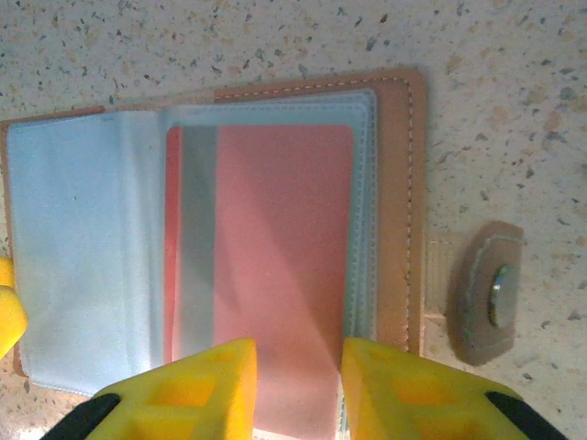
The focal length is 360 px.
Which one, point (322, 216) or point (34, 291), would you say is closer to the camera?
point (322, 216)

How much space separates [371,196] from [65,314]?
0.391ft

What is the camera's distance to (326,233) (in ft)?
0.32

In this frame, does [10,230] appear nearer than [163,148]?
No

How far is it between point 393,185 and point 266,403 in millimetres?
73

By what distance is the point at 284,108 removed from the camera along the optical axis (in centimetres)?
10.1

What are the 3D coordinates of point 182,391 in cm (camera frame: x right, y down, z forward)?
(-2.3, 3.4, 7.2)

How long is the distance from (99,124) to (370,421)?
12.1 centimetres

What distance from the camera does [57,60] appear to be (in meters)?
0.14

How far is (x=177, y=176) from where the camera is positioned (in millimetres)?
111

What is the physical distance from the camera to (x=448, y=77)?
0.09 metres

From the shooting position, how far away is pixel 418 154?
91 millimetres

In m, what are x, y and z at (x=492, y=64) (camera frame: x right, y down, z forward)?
(0.047, -0.038, 0.085)

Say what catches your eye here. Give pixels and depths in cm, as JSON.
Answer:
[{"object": "card holder", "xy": [399, 211], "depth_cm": 9.3}, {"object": "reddish credit card", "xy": [285, 248], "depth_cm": 10.0}, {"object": "table", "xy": [514, 92], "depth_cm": 8.3}]

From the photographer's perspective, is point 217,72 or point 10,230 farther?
point 10,230

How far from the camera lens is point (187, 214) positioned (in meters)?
0.11

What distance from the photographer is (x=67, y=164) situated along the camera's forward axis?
0.12m

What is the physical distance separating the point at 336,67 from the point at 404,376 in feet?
0.26
